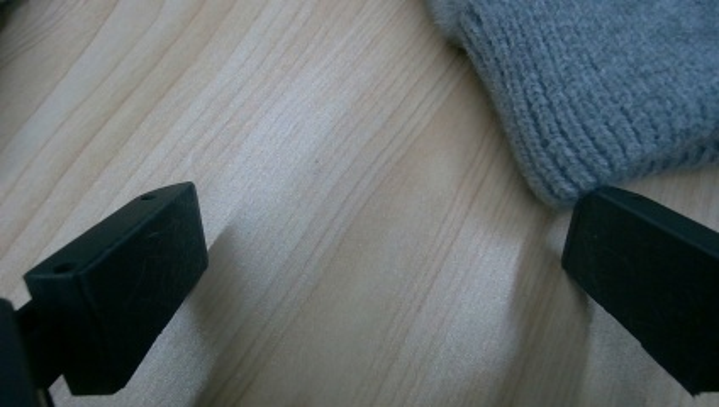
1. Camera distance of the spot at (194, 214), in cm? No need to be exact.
roughly 8 cm
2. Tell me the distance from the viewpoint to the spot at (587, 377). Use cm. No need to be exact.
roughly 9 cm
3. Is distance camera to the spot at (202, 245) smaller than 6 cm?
no
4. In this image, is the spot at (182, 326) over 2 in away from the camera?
yes
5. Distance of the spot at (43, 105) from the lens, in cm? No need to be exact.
roughly 11 cm
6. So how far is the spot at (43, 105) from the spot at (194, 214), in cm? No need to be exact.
roughly 8 cm
